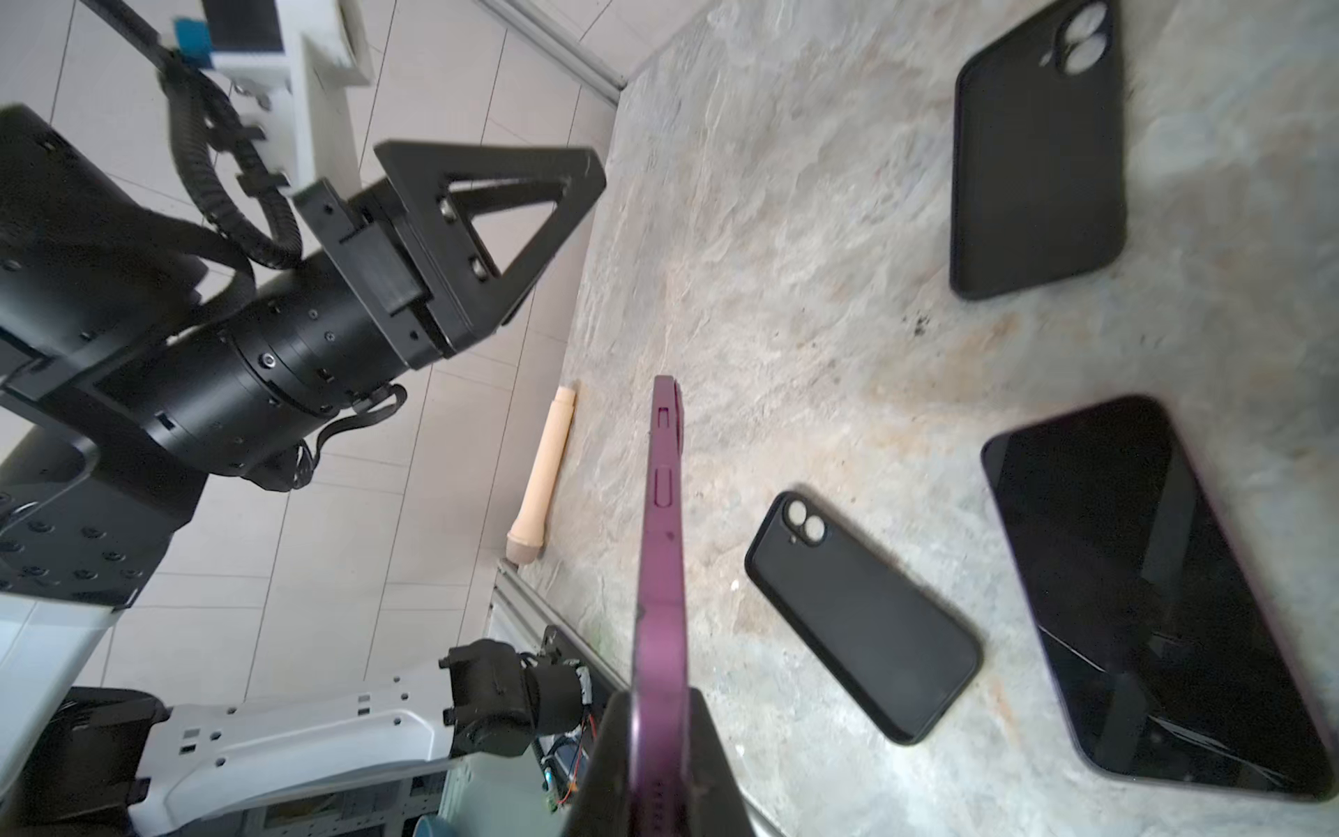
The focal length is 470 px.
**Question:** If this photo were printed across a two-page spread, which page would the black phone case at (x=895, y=649) be on, left or right?
**Answer:** right

**Question:** Of right or left, which half of the picture lacks the black phone case at (x=895, y=649)?
**Answer:** left

